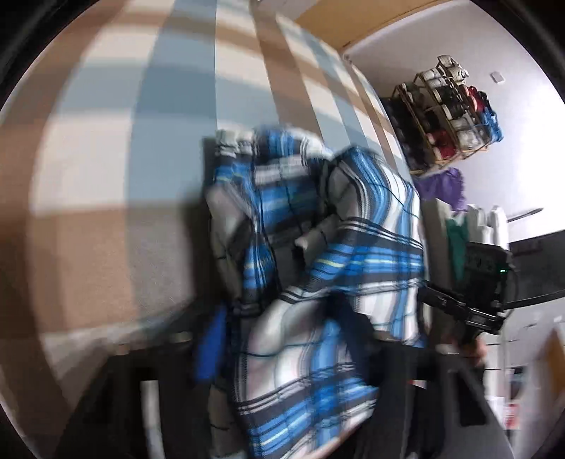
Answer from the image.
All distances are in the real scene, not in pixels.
How far is it from the point at [432, 153] over to the point at [421, 142]? Answer in a sentence.
It comes to 12.6 cm.
The point at [376, 85]: how much farther than the point at [336, 148]? Answer in a sentence.
The point at [376, 85] is 122.2 cm farther back.
How far is the point at [432, 153] from where the picture was taken? Tell me briefly.
Depth: 103.4 cm.
The point at [421, 142] further away than the point at [451, 144]? Answer yes or no.
Yes.
Check whether the distance from the camera to the point at [423, 164] exceeds 170 cm. Answer yes or no.
No.
the depth at the point at [402, 99]? Answer in a sentence.
The point at [402, 99] sits about 108.8 cm away.
